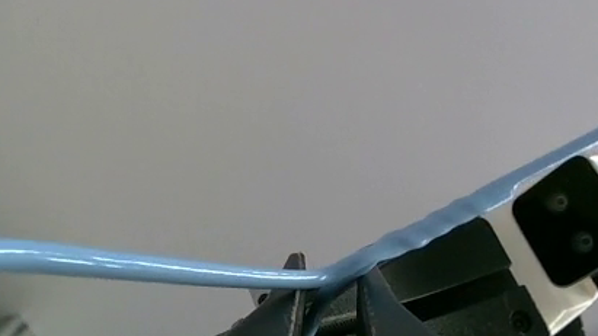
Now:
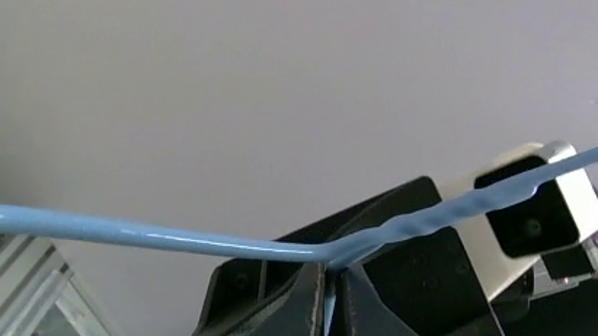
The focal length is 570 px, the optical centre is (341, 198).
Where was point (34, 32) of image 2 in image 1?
[25, 128]
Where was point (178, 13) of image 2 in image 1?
[173, 108]
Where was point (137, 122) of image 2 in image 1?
[129, 217]
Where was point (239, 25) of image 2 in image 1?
[236, 119]
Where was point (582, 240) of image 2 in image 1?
moved
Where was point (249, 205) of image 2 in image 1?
[246, 301]
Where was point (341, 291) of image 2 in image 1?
on the gripper
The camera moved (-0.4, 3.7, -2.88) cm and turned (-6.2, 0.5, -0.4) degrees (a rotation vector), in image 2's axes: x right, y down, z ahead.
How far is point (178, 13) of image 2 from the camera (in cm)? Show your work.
Match in image 1: (173, 108)
Lens distortion: small
Corrected for the turn = (173, 108) rotated by (6.2, -0.5, 0.4) degrees = (164, 42)
Shift in y = 42 − 13 = 29 px
Pixels from centre = 42 − 198 = -156 px
Depth = (focal length × move down − pixels from centre × move ahead) / shift = (570 × 3.7 − (-156) × (-2.88)) / 29 = (2109 − 449.28) / 29 = 1659.72 / 29 = 57.2 cm
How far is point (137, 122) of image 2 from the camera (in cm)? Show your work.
Match in image 1: (129, 217)
Lens distortion: small
Corrected for the turn = (129, 217) rotated by (6.2, -0.5, 0.4) degrees = (123, 154)
Shift in y = 154 − 122 = 32 px
Pixels from centre = 154 − 198 = -44 px
Depth = (focal length × move down − pixels from centre × move ahead) / shift = (570 × 3.7 − (-44) × (-2.88)) / 32 = (2109 − 126.72) / 32 = 1982.28 / 32 = 61.9 cm
